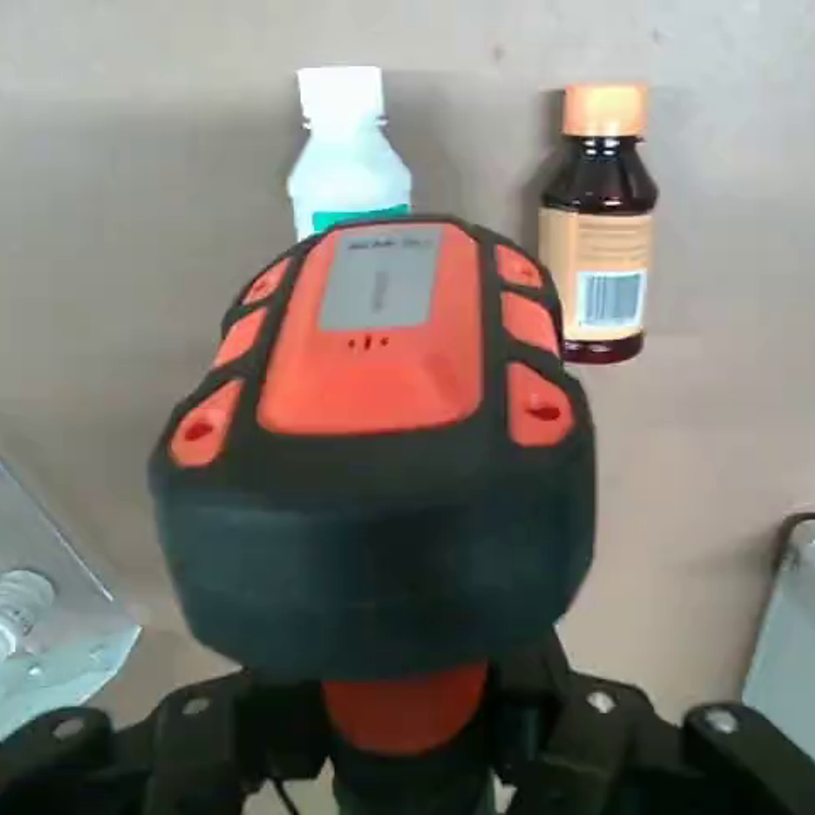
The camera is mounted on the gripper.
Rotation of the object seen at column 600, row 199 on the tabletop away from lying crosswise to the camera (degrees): 87
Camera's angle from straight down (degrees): 29
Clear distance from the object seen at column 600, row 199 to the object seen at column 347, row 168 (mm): 48
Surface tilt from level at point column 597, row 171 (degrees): 27
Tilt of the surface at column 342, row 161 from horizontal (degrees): 28
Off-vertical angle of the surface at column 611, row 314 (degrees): 85
